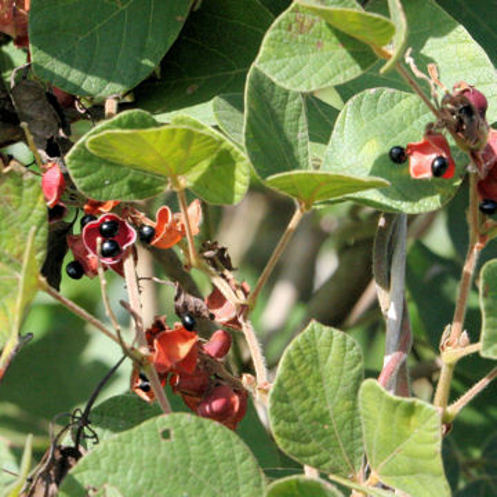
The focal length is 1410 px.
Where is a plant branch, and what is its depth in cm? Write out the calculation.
Location: (276, 254)
Opposite edges: (249, 307), (301, 205)
Size in the image = sqrt((301 - 249)^2 + (307 - 205)^2) = 114 px
True size ≈ 3.0 cm
Depth = focal length * true size / size in the image = 1410 * 3.0 / 114 = 37.1 cm
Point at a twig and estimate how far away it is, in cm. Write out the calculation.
Location: (141, 332)
Opposite edges: (124, 257), (164, 412)
Size in the image = sqrt((164 - 124)^2 + (412 - 257)^2) = 160 px
True size ≈ 4.2 cm
Depth = focal length * true size / size in the image = 1410 * 4.2 / 160 = 37.0 cm
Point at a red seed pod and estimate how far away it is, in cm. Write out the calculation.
Location: (431, 156)
Opposite edges: (407, 144), (454, 170)
Size in the image = sqrt((454 - 407)^2 + (170 - 144)^2) = 54 px
True size ≈ 1.4 cm
Depth = focal length * true size / size in the image = 1410 * 1.4 / 54 = 36.6 cm
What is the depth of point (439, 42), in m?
0.408
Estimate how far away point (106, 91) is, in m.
0.421
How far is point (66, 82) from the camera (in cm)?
41.8
